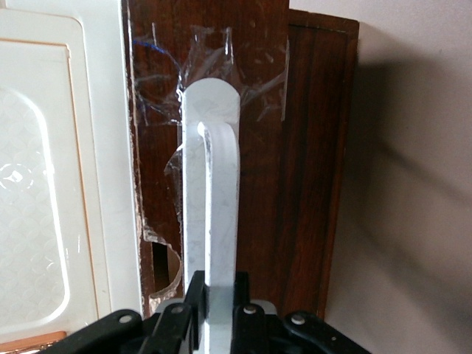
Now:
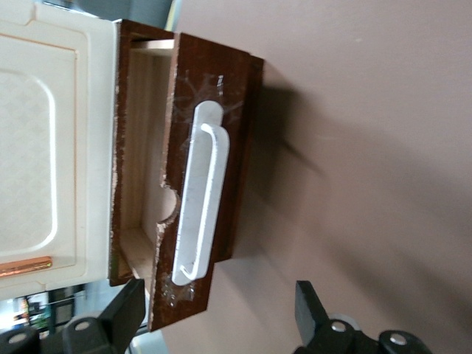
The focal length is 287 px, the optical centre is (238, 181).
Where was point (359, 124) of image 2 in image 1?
out of view
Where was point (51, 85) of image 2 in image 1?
[39, 99]
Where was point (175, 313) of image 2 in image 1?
out of view
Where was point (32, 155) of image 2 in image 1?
[27, 199]
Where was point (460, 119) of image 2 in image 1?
out of view
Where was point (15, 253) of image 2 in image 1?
[21, 328]
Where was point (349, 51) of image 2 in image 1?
out of view
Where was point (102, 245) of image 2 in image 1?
hidden
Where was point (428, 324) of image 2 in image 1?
out of view
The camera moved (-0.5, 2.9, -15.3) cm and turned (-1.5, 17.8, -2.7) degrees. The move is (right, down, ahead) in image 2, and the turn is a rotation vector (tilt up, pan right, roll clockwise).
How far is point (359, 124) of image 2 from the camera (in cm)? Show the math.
Same point in image 1: out of view, so can't triangulate
Depth by eye ≈ 31.1 cm
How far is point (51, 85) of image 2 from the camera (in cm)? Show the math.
Same point in image 1: (39, 99)
Lens distortion: small
Corrected for the turn = (39, 99) rotated by (1.5, -17.8, 2.7) degrees = (-133, 45)
Disparity in x = -133 − 51 = -184 px
Pixels from centre = -133 − 238 = -371 px
Depth = (focal length × move right − pixels from centre × move ahead) / disparity = (287 × (-0.5) − (-371) × (-15.3)) / (-184) = (-143.5 − 5676.3) / (-184) = -5819.8 / (-184) = 31.6 cm
